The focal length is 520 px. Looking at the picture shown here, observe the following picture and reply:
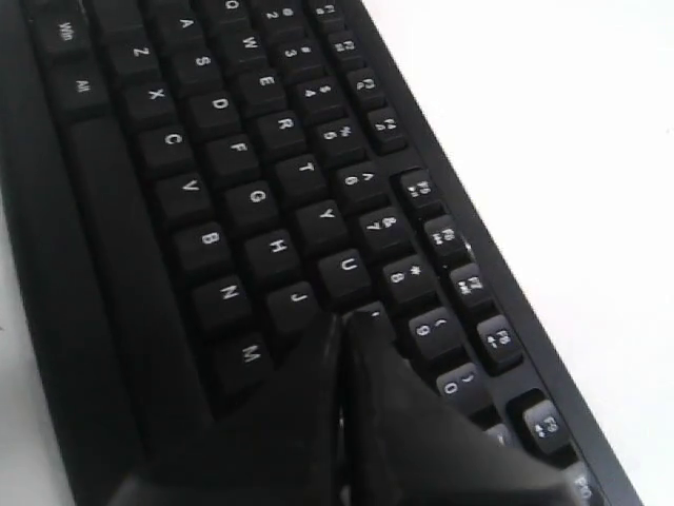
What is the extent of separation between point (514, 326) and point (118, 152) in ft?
0.457

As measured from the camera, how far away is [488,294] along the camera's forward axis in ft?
0.558

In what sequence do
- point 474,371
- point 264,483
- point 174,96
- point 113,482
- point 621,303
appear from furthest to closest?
point 621,303 → point 174,96 → point 474,371 → point 113,482 → point 264,483

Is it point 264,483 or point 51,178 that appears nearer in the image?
point 264,483

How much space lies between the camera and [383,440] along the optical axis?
0.065m

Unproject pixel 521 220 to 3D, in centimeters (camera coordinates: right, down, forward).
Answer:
(7.7, -0.4, 21.6)

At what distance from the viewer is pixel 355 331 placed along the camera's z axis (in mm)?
104

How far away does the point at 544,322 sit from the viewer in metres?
0.200

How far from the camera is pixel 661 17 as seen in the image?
0.954 feet

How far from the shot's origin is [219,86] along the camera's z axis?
185mm

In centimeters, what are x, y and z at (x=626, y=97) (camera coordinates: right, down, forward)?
(14.3, -6.6, 25.9)

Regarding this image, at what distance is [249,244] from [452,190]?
7.6 centimetres

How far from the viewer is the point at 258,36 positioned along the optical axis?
0.196 meters

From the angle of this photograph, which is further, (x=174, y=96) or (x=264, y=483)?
(x=174, y=96)

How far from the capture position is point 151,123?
0.570ft

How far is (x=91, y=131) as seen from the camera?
168 millimetres

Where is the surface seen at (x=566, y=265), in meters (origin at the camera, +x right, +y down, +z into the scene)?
(0.093, 0.014, 0.212)

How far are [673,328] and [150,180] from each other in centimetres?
20.7

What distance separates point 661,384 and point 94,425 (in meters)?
0.198

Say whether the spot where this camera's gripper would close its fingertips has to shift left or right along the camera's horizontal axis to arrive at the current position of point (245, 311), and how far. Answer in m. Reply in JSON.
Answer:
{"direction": "left", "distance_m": 0.028}

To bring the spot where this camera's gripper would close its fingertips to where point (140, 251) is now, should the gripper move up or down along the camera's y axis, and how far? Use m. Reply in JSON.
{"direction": "up", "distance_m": 0.028}

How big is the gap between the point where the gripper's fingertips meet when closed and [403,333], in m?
0.045

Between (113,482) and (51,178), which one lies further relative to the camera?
(51,178)

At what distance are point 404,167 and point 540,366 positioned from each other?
0.081 m

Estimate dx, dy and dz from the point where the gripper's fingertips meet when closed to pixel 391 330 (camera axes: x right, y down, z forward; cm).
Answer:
(1.5, -0.3, 3.8)

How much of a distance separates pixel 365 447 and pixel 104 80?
0.159 metres

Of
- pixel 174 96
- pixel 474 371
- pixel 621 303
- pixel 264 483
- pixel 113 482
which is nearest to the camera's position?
pixel 264 483
